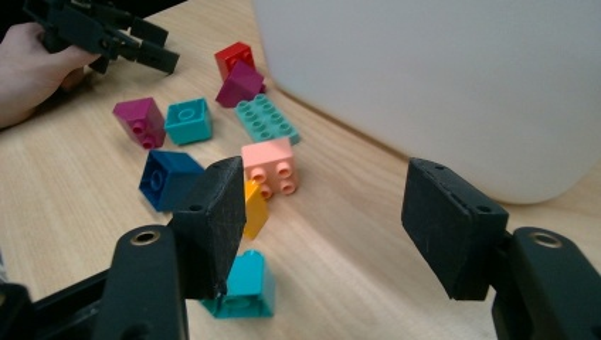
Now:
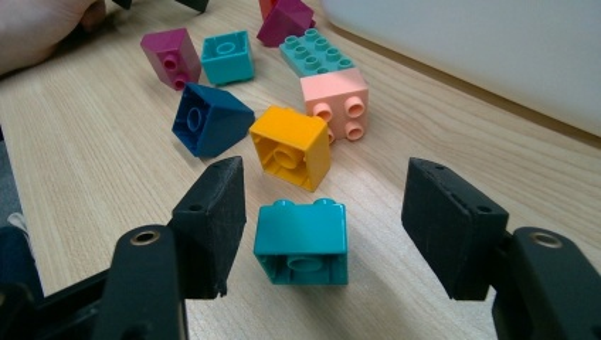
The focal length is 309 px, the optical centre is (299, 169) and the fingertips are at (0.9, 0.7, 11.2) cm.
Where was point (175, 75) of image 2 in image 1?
[143, 138]
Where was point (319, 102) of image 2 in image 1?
[255, 167]
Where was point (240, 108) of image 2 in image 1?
[194, 171]
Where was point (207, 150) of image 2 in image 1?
[168, 205]
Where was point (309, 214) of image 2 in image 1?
[239, 263]
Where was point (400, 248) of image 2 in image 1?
[317, 286]
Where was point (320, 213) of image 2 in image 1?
[246, 263]
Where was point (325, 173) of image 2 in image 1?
[263, 223]
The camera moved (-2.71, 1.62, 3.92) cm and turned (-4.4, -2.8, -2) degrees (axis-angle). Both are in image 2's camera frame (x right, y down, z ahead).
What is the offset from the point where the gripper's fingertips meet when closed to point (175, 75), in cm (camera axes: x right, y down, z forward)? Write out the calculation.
Same point in image 1: (143, 138)
Lens distortion: small
With the camera's turn undone = (143, 138) rotated by (4.4, 2.8, 2) degrees = (161, 110)
Disparity in y = 110 - 75 = 35 px
Pixels from centre = 110 - 169 = -59 px
Depth = (focal length * move down - pixels from centre * move ahead) / disparity = (309 * 1.62 - (-59) * 3.92) / 35 = (500.58 - (-231.28)) / 35 = 731.86 / 35 = 20.9 cm
Right of the camera = (x - centre x) * depth / focal length = (175 - 299) * 20.9 / 309 = -8.4 cm
Down from the camera = (y - centre y) * depth / focal length = (75 - 169) * 20.9 / 309 = -6.4 cm
From the fingertips = (right, down, depth) - fingertips = (-8.4, -6.4, 20.9) - (0.9, 0.7, 11.2) = (-9.3, -7.1, 9.7) cm
Would closing now pinch that exact spot? no
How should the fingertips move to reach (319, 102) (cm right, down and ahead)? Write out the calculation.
Same point in image 1: (255, 167)
Lens distortion: small
With the camera's turn undone = (255, 167) rotated by (4.4, 2.8, 2) degrees = (271, 142)
Disparity in x = 271 - 319 = -48 px
Pixels from centre = 271 - 299 = -28 px
Depth = (focal length * move right - pixels from centre * move ahead) / disparity = (309 * (-2.71) - (-28) * 3.92) / (-48) = (-837.39 - (-109.76)) / (-48) = -727.63 / (-48) = 15.2 cm
Right of the camera = (x - centre x) * depth / focal length = (319 - 299) * 15.2 / 309 = 1.0 cm
Down from the camera = (y - centre y) * depth / focal length = (102 - 169) * 15.2 / 309 = -3.3 cm
From the fingertips = (right, down, depth) - fingertips = (1.0, -3.3, 15.2) - (0.9, 0.7, 11.2) = (0.1, -4.0, 4.0) cm
Would closing now pinch that exact spot? no
